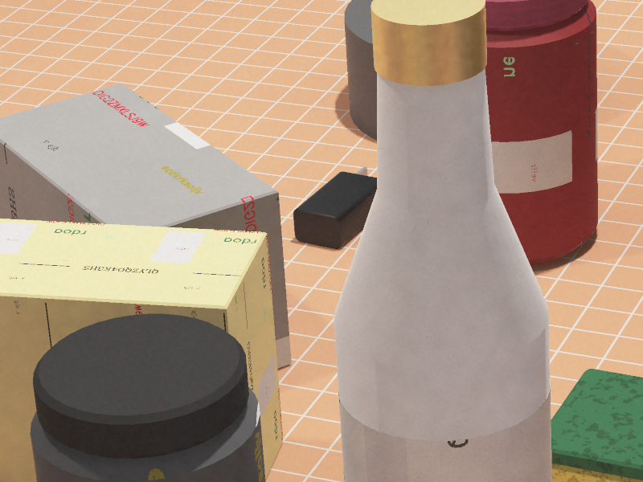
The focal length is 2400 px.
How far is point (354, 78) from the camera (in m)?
1.106
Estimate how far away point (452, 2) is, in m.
0.627
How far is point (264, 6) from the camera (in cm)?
126.0
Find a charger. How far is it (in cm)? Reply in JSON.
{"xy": [336, 210], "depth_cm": 100.6}
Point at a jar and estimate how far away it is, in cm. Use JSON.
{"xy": [146, 405], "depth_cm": 70.7}
